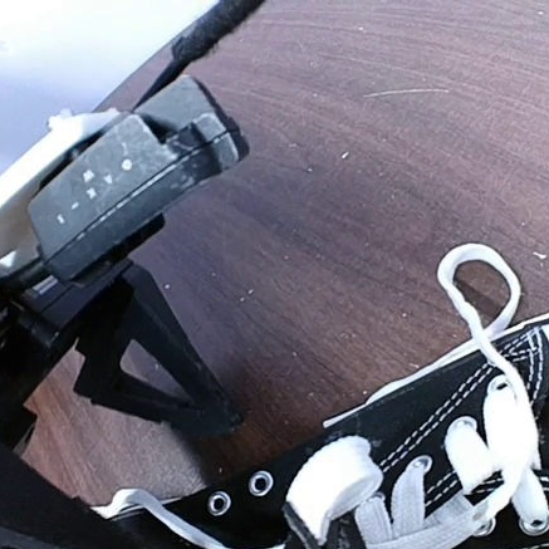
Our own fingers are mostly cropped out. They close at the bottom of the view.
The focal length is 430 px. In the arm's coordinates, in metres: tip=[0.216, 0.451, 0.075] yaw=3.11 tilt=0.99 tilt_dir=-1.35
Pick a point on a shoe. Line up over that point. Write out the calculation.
Shoe: at (509, 470)
Going straight down, the gripper lands at: (384, 524)
Gap right in the image: about 0.046 m
Gap up in the image: about 0.010 m
Image right, in the arm's axes = (cos(yaw), sin(yaw)) = (cos(3.11), sin(3.11)) = (-1.000, 0.032)
Image up, in the arm's axes = (-sin(yaw), cos(yaw)) = (-0.032, -1.000)
Move = gap right * image right + gap up * image up = 0.046 * (-1.000, 0.032) + 0.010 * (-0.032, -1.000) = (-0.046, -0.009) m
Target = tip + move = (0.216, 0.451) + (-0.046, -0.009) = (0.170, 0.442) m
Length of the move = sqrt((-0.046)^2 + (-0.009)^2) = 0.047 m
Lined up already (within 0.02 m)? 0.047 >= 0.02, so no
